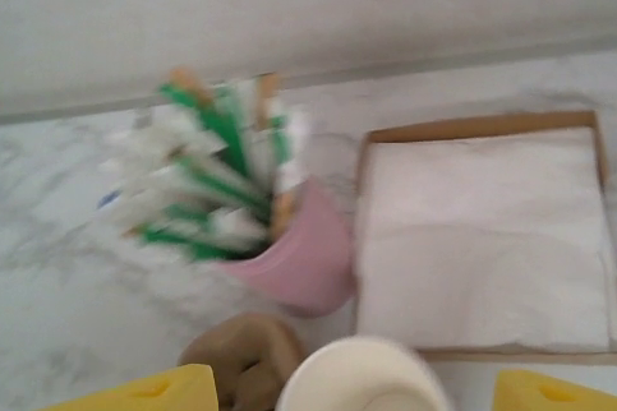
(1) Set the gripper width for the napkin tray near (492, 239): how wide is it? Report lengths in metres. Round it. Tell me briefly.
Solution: The width of the napkin tray near (492, 239) is 0.21 meters.
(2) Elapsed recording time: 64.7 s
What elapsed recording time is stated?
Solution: 64.7 seconds
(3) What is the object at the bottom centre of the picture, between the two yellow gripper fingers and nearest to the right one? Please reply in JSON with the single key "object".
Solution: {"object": "white cup"}
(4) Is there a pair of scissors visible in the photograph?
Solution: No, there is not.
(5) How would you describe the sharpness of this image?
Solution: The image is noticeably blurry, with soft edges throughout.
